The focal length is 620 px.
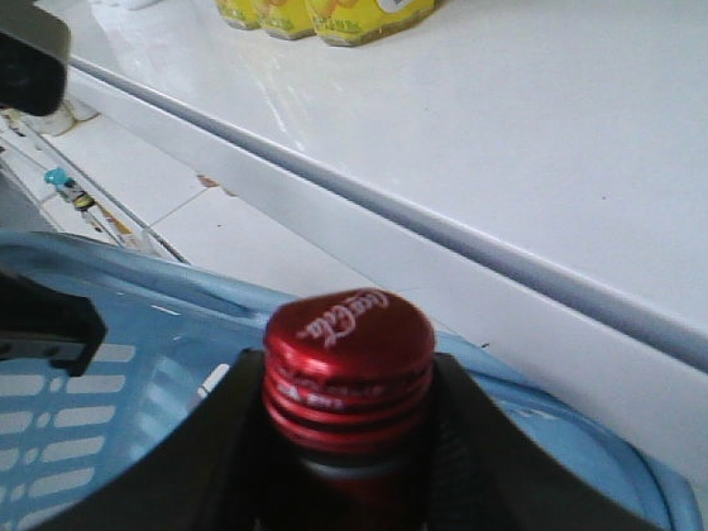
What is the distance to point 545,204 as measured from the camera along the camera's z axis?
189mm

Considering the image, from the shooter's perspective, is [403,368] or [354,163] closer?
[403,368]

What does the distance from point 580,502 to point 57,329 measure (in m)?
0.19

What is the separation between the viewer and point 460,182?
8.27 inches

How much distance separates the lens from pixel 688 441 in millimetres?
147

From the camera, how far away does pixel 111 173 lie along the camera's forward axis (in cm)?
98.0

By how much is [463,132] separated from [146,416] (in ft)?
0.77

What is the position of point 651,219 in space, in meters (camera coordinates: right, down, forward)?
(0.081, -0.013, 0.170)

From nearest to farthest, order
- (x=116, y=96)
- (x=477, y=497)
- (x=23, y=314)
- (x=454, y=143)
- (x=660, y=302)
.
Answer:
1. (x=477, y=497)
2. (x=660, y=302)
3. (x=23, y=314)
4. (x=454, y=143)
5. (x=116, y=96)

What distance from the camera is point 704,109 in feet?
0.66

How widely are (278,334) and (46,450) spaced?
28.0cm

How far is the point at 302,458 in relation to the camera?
93 millimetres

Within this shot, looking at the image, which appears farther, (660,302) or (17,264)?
(17,264)

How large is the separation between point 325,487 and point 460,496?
0.02 meters

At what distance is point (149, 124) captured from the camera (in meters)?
0.39

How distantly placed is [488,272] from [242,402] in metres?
0.10

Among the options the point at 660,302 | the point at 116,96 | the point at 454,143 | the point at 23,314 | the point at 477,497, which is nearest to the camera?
the point at 477,497

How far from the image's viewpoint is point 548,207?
0.19 meters

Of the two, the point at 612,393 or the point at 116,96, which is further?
the point at 116,96

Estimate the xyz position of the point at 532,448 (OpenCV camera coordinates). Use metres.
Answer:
(0.024, 0.024, 0.085)

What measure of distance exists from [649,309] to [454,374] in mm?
69

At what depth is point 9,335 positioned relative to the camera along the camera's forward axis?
0.646ft

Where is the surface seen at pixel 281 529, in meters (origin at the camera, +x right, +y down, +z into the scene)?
(-0.011, 0.041, 0.099)
